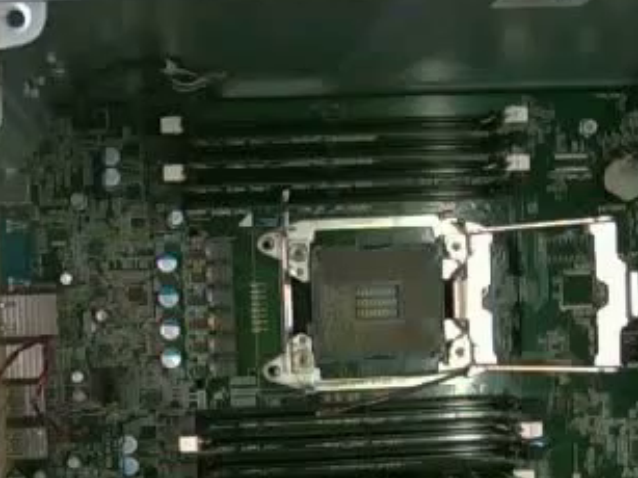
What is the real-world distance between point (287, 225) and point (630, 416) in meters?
0.178

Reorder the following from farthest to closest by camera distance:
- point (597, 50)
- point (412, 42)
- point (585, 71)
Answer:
1. point (585, 71)
2. point (597, 50)
3. point (412, 42)

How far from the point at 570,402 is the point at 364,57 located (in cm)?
18.2

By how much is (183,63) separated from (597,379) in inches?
9.08

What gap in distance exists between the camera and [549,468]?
1.244 ft

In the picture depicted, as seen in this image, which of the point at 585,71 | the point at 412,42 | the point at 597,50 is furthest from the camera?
the point at 585,71

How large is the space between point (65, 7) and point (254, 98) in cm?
15.5

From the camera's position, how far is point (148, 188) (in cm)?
35.3

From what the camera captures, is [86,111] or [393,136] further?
[393,136]

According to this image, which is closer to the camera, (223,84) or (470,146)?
(223,84)

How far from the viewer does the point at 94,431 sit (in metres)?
0.340

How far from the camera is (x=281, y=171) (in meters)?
0.365

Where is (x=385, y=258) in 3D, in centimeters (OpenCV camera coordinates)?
(2.8, 0.9, 37.0)

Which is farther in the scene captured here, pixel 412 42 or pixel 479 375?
pixel 479 375

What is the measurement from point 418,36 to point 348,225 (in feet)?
0.336

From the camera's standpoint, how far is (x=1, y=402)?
12.16 inches

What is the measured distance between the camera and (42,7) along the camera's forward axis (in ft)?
0.685

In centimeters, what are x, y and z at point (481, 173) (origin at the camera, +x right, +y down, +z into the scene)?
(7.0, -2.8, 37.9)

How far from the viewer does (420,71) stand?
351 mm

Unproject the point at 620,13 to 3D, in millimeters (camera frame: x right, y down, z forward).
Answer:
(92, -69, 279)

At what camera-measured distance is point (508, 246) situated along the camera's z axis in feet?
1.255

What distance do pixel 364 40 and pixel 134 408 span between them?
0.178 metres

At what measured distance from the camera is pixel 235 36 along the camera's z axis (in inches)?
10.46
